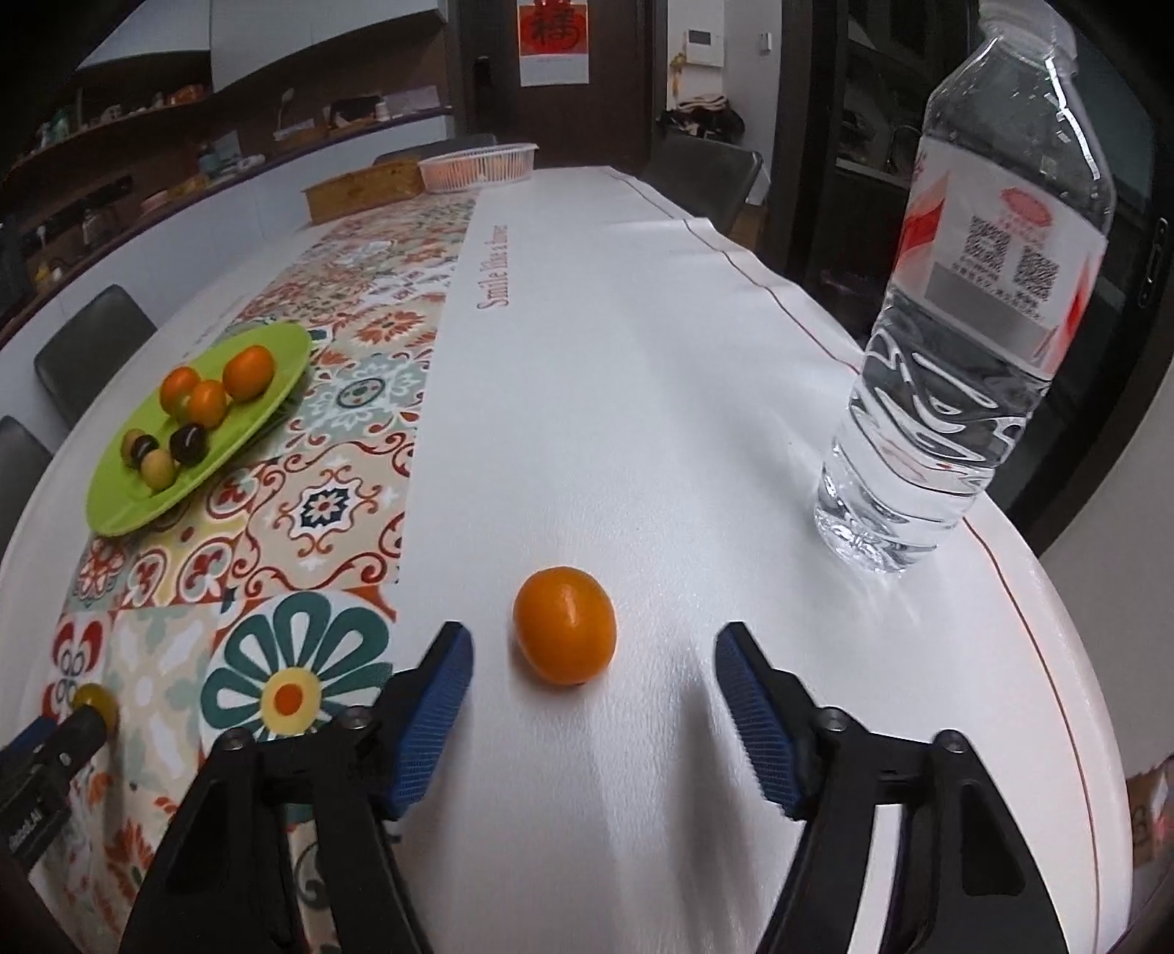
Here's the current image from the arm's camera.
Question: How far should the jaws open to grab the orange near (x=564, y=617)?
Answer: I'd put it at 2.8 centimeters.

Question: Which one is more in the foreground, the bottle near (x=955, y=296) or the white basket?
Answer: Pretty sure it's the bottle.

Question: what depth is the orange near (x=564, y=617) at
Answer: Depth: 12.0 centimeters.

